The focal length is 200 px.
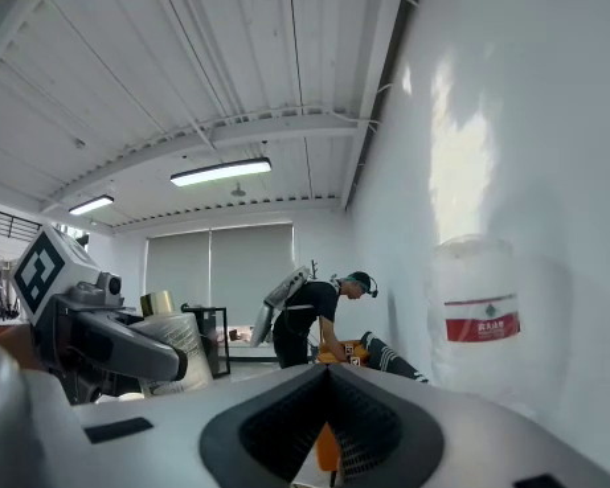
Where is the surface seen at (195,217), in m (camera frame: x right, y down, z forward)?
(-2.245, -0.570, 3.889)

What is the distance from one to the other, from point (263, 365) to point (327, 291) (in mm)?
2411

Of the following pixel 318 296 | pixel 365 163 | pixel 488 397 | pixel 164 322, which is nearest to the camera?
pixel 164 322

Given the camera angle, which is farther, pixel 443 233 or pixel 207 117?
pixel 207 117

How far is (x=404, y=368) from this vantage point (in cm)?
111.0

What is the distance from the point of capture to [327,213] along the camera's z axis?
3.66m

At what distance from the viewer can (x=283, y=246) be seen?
12.245 feet

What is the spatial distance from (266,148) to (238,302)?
267.4cm

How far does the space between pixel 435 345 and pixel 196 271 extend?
13.862 ft

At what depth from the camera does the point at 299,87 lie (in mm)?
1526

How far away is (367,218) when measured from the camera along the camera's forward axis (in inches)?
94.56

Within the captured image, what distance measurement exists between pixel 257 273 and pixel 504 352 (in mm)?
3653

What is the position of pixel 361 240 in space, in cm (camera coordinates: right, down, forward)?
(80.4, -6.6, 275.3)

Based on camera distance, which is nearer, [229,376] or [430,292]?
[430,292]

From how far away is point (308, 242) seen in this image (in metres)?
3.58

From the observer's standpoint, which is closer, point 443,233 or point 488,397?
point 488,397

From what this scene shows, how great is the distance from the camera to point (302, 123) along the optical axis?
1819mm

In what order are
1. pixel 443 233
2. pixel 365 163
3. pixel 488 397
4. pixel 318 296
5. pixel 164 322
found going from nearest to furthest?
pixel 164 322 < pixel 488 397 < pixel 443 233 < pixel 318 296 < pixel 365 163

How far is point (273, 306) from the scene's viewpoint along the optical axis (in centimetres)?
156.9

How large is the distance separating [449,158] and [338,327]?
9.792 ft

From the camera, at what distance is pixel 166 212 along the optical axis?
3759mm

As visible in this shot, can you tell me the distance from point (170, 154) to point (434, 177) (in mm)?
2391

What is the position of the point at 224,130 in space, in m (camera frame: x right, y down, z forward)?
(-0.824, -1.156, 1.863)
